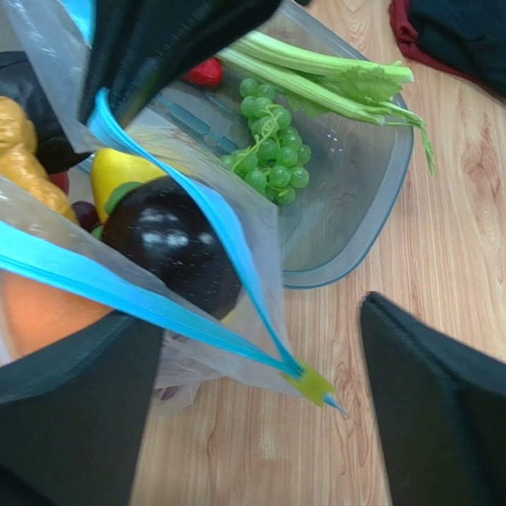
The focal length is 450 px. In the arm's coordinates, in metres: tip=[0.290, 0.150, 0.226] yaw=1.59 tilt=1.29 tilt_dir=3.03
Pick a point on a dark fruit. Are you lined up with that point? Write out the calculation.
Dark fruit: pixel (169, 242)
Going straight down, the gripper lands at: (144, 375)
Gap right in the picture ≈ -0.029 m (measured parallel to the ground, though from here the point appears right of the landing spot)
Gap up in the picture ≈ 0.020 m
Picture right, in the arm's axes = (cos(yaw), sin(yaw)) = (cos(1.59), sin(1.59)) = (-0.019, 1.000)
Picture up, in the arm's axes = (-sin(yaw), cos(yaw)) = (-1.000, -0.019)
Move = gap right × picture right + gap up × picture up = -0.029 × (-0.019, 1.000) + 0.020 × (-1.000, -0.019) = (-0.019, -0.029) m
New position = tip + move = (0.290, 0.150) + (-0.019, -0.029) = (0.271, 0.121) m
Distance to move = √((-0.019)² + (-0.029)²) = 0.035 m
Lined up (within 0.02 m)? 0.035 ≥ 0.02, so no
